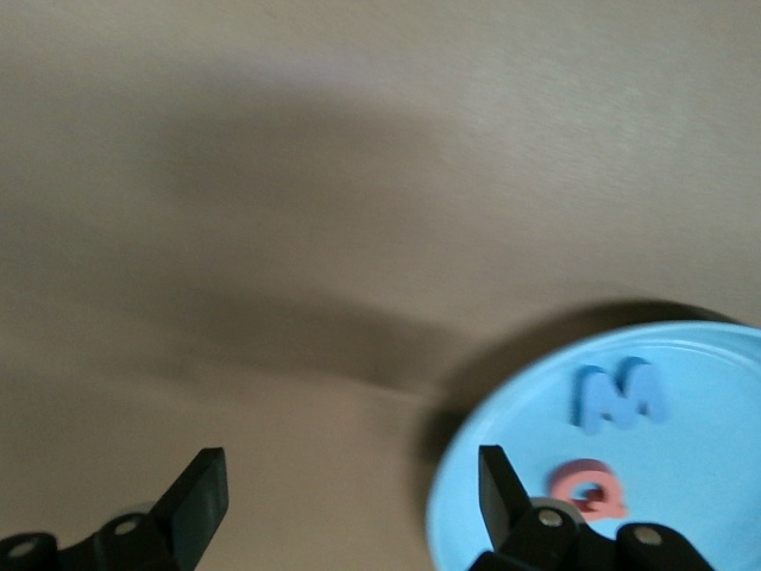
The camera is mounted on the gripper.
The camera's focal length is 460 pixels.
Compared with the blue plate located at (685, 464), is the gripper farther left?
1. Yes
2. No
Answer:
1
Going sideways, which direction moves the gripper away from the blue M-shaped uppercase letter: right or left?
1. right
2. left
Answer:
2
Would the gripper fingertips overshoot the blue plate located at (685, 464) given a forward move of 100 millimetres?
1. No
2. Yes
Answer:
2
